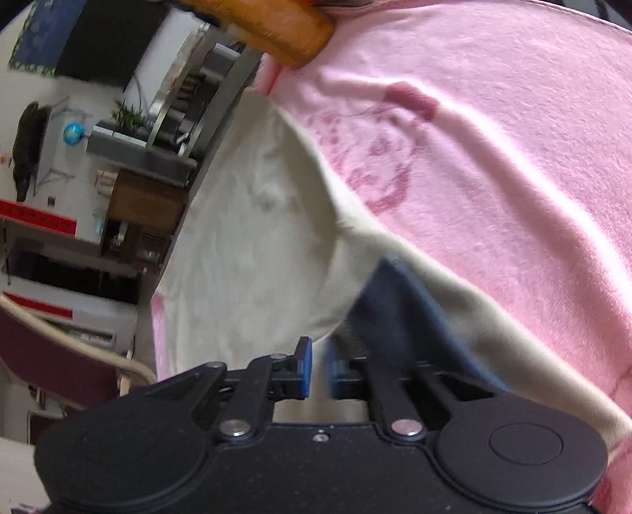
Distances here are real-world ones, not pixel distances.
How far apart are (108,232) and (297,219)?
2.51 metres

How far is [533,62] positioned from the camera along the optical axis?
98 mm

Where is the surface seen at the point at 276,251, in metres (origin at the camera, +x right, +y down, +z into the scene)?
(-0.036, -0.018, 0.232)

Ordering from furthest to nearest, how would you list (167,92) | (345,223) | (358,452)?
(167,92) > (345,223) > (358,452)

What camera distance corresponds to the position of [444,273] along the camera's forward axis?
0.12m

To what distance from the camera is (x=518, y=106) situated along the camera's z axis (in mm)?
107

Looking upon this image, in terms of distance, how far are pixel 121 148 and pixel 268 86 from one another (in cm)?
204.6

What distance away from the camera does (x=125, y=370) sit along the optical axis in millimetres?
507

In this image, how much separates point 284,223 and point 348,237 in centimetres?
8.7

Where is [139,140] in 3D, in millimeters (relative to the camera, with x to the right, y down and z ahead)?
(-1356, -988, 1713)

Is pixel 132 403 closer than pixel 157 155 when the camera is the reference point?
Yes

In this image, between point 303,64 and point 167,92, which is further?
point 167,92

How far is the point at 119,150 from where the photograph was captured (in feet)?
5.46

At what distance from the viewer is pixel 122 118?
1596 mm

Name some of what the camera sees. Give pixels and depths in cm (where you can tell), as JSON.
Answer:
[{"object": "white garment", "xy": [245, 245], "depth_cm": 27.9}, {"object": "brown wooden cabinet", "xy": [145, 201], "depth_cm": 191.3}, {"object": "small green plant", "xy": [128, 115], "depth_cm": 160.1}, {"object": "pink towel", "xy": [493, 157], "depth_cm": 11.6}, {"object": "dark screen", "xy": [106, 43]}]

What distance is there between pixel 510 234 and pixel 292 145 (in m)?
0.20

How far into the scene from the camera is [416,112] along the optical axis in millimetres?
156

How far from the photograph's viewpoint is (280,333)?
0.20 meters
